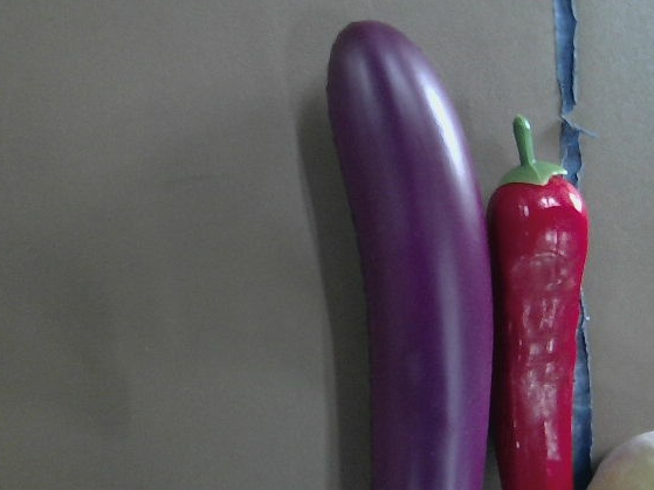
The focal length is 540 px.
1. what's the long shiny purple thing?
an eggplant
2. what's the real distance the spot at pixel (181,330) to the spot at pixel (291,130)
8.0 centimeters
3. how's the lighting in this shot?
fairly dim, with some glare
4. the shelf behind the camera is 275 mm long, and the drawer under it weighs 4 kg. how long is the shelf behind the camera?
the shelf behind the camera is 275 mm long.
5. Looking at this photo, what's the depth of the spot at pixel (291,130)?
19.0 centimeters
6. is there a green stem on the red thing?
yes, the red thing has a green stem on top.
